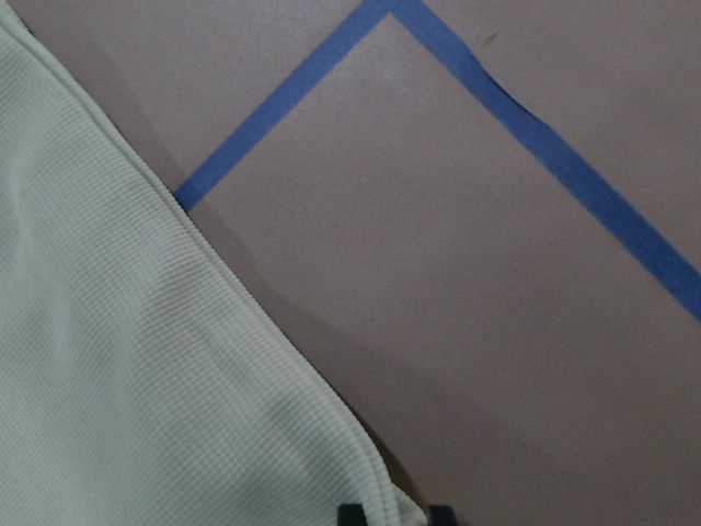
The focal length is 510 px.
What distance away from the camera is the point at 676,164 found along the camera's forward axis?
153 millimetres

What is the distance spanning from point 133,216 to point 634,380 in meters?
0.18

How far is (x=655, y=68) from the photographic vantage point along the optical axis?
15.6 cm

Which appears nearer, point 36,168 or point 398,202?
point 398,202

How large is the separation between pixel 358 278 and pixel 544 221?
0.06m

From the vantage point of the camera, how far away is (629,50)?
158mm

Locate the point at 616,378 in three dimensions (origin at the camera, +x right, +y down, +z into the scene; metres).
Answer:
(0.080, 0.035, 0.153)

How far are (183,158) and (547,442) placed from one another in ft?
0.53

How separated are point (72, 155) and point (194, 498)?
0.13 metres

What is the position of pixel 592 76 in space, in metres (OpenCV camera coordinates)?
(0.076, -0.059, 0.160)

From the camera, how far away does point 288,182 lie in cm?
18.4

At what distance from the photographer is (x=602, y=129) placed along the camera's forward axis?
158 mm

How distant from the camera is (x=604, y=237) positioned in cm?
15.6

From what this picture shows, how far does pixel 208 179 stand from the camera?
0.631ft

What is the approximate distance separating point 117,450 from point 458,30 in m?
0.19

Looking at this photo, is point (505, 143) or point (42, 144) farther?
point (42, 144)

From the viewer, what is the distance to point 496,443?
16.0 cm

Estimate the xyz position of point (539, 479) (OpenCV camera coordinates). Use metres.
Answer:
(0.058, 0.067, 0.156)

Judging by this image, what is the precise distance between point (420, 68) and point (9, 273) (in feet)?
0.59

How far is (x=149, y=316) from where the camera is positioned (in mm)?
176

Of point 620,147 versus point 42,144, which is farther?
point 42,144
